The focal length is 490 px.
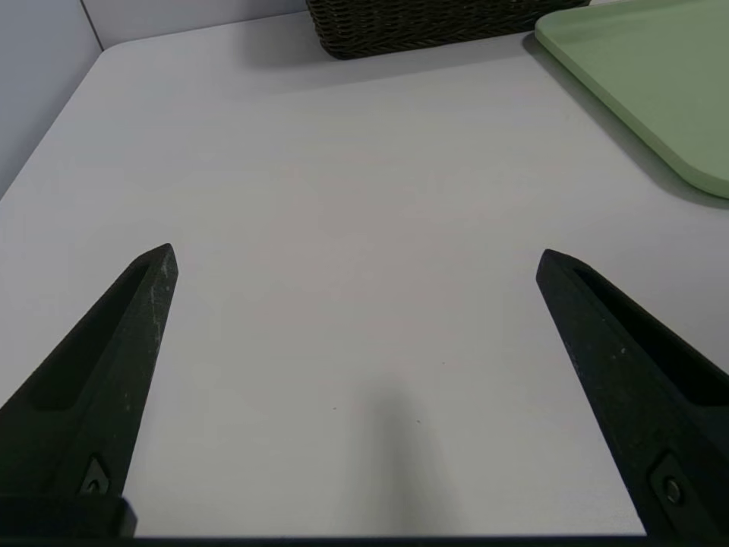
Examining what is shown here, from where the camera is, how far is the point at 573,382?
200 mm

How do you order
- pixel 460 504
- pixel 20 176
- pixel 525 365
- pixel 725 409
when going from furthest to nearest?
pixel 20 176
pixel 525 365
pixel 460 504
pixel 725 409

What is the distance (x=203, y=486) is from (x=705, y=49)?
0.449 m

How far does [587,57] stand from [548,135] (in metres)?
0.119

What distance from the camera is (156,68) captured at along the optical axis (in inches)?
19.02

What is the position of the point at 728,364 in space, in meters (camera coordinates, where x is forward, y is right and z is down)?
(0.201, 0.140, 0.035)

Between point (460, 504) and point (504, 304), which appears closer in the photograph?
point (460, 504)

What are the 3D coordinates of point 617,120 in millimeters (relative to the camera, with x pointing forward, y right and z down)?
(334, 164, -99)

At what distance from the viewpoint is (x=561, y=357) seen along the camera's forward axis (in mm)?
208

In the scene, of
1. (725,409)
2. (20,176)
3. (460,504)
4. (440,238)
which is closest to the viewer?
(725,409)

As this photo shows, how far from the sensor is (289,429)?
19.2cm

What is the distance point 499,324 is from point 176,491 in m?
0.150

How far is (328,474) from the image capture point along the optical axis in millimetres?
179

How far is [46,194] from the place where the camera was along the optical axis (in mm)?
333

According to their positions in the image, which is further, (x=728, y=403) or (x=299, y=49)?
(x=299, y=49)

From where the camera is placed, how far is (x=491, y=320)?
0.225m

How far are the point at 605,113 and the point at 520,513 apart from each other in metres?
0.276

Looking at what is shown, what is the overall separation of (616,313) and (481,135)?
10.05 inches

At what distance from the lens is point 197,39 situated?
0.532 m

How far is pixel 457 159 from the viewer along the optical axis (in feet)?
1.042

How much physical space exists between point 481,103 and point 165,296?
314 millimetres

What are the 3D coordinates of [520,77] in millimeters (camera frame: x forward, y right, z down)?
(389, 119, -151)

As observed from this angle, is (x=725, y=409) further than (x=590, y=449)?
No
